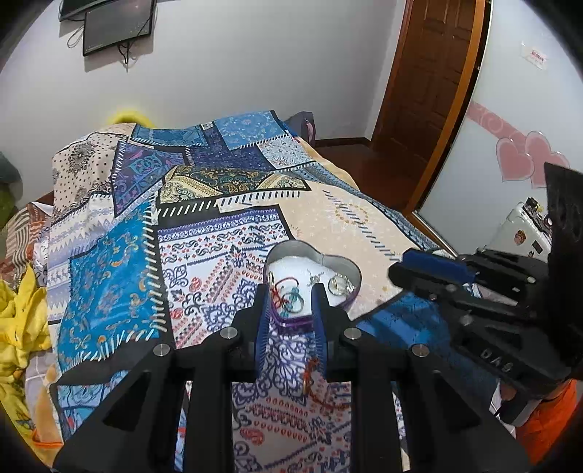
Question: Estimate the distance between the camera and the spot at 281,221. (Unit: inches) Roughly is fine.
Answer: 12 in

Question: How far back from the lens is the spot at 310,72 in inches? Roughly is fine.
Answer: 51 in

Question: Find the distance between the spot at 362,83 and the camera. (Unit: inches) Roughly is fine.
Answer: 61 in

